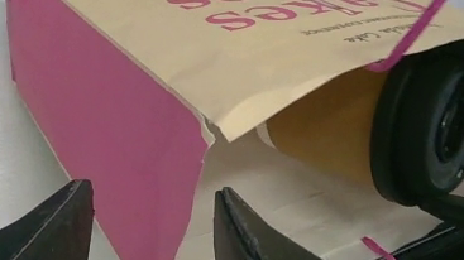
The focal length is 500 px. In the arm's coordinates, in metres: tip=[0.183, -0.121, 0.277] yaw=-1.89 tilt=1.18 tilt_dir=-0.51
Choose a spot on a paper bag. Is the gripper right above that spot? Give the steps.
Paper bag: at (154, 49)
Where the gripper would land: (19, 234)
Gap right in the image ~ 0.009 m
Gap up in the image ~ 0.058 m
Image right, in the arm's axes = (cos(yaw), sin(yaw)) = (cos(-1.89), sin(-1.89)) = (-0.314, -0.949)
Image up, in the arm's axes = (-sin(yaw), cos(yaw)) = (0.949, -0.314)
Move = gap right * image right + gap up * image up = 0.009 * (-0.314, -0.949) + 0.058 * (0.949, -0.314) = (0.052, -0.027) m
Target = tip + move = (0.183, -0.121) + (0.052, -0.027) = (0.235, -0.148) m
Distance to move = sqrt(0.052**2 + (-0.027)**2) = 0.059 m
Lined up (within 0.02 m)? 0.059 >= 0.02, so no
